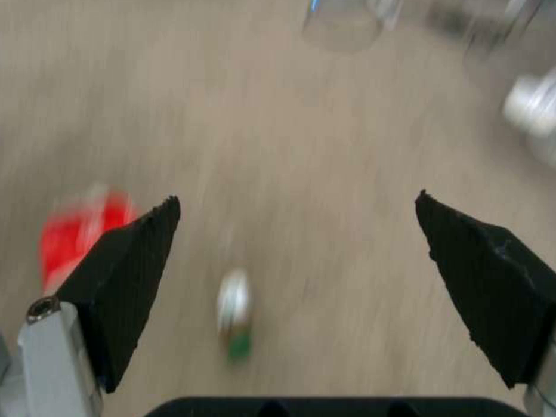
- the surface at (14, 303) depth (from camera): 44.3 cm
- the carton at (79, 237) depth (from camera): 47.7 cm
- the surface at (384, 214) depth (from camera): 63.7 cm
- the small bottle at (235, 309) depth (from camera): 43.7 cm
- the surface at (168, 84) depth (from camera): 76.7 cm
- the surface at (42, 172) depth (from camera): 57.1 cm
